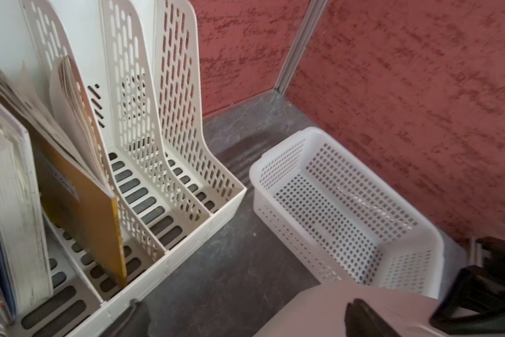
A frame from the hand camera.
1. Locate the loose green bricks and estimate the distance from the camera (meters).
I'd need a view that shows the loose green bricks, and this one doesn't.
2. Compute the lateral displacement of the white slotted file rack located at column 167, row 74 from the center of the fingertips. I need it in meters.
The lateral move that lines the hand up with the white slotted file rack located at column 167, row 74 is 0.137m left.
